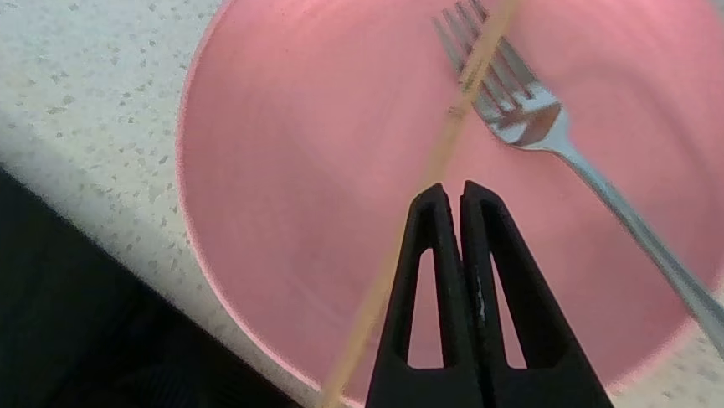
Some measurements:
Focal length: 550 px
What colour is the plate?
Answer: The plate is pink.
depth from camera for the surface at (264, 184)
Tell me briefly.
Answer: 0.207 metres.
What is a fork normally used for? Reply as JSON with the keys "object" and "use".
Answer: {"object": "fork", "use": "picking up and eating food"}
Please give distance of the salmon-pink plate seen at (336, 178) from the surface at (321, 211). Tell me briefly.
Answer: Roughly 0.014 metres in a straight line.
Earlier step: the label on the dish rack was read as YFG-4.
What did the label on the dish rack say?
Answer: The label on the dish rack said YFG-4.
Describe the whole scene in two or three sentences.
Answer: A round dish holding a metal fork and a thin wooden-looking stick sits on a pale speckled surface. A black two-fingered gripper reaches in from the bottom of the view, and a dark area fills the lower left corner.
depth of the surface at (488, 174)
Tell me briefly.
Answer: 0.200 metres, roughly.
The speckled tabletop seen at (35, 51) is how far from the silver fork seen at (536, 126)? Tell me briefly.
Answer: I get 0.212 metres.
